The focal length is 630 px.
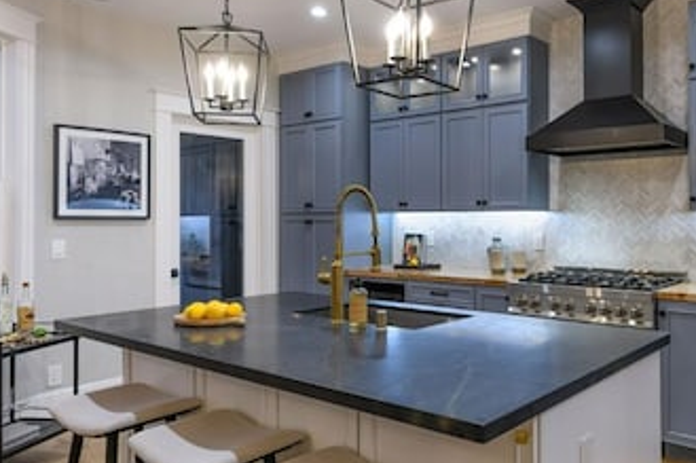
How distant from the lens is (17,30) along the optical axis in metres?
3.96

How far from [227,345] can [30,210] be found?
100 inches

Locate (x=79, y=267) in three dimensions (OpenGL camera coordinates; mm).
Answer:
(-1874, -249, -4454)

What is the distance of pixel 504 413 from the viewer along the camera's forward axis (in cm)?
141

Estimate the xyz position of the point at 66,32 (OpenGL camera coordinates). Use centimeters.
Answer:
(-194, 138, -437)

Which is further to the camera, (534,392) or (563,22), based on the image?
(563,22)

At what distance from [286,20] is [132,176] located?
1.66 m

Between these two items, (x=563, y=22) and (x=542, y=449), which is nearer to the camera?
(x=542, y=449)

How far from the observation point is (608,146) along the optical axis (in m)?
4.03

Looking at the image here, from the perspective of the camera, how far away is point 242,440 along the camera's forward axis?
2073 mm

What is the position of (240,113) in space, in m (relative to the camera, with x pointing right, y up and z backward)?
(-0.46, 0.51, -2.71)

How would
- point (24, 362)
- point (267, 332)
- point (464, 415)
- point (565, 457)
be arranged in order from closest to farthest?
point (464, 415) < point (565, 457) < point (267, 332) < point (24, 362)

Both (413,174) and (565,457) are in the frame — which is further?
(413,174)

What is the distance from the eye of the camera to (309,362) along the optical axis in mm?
1948

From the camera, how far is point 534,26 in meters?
4.51

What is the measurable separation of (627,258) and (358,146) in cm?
233

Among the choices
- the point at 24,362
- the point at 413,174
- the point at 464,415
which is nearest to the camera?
the point at 464,415

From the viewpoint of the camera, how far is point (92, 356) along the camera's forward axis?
4.57 metres

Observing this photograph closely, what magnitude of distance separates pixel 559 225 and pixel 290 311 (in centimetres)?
255

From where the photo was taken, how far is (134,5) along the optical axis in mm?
4459

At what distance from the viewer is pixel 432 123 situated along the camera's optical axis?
4970 millimetres

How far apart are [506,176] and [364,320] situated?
245 cm

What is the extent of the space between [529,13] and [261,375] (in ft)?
11.8
